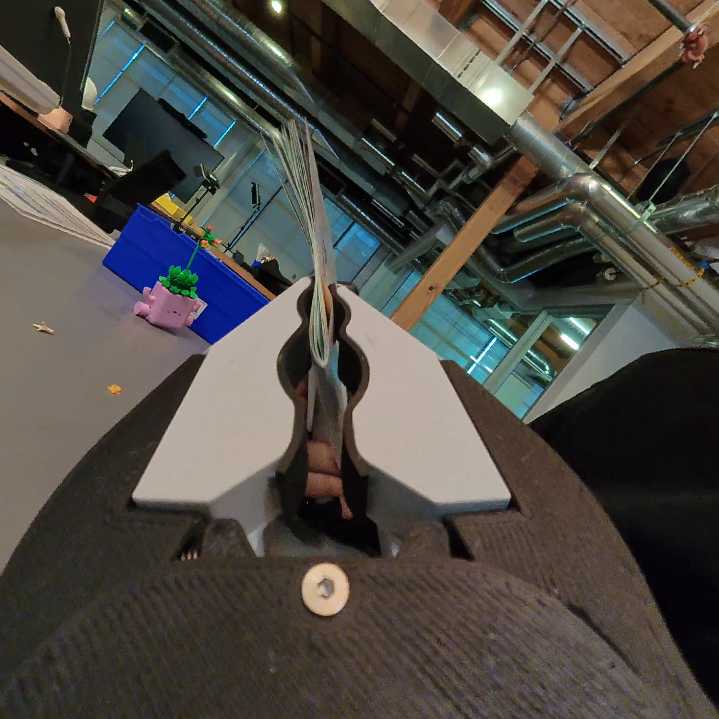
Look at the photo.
Between pixel <533, 40> and the booklet at <309, 217>, the greater distance from the camera belongs to pixel <533, 40>.
Between pixel <406, 87> and pixel <144, 433>, the greater distance from the camera belongs to pixel <406, 87>.
Between pixel <493, 163> and pixel <654, 33>, the greater distance from the camera belongs to pixel <493, 163>.
Between pixel <450, 406> and pixel <8, 623>, the greater distance from the camera belongs to pixel <450, 406>.
Straight-line distance, pixel <406, 87> to the booklet at <309, 217>: 4.62 metres.
The distance from pixel <144, 433> to pixel <533, 40> is 3.78 metres.
The straight-line distance between pixel <493, 163> and pixel <450, 406> is 3.52 metres.
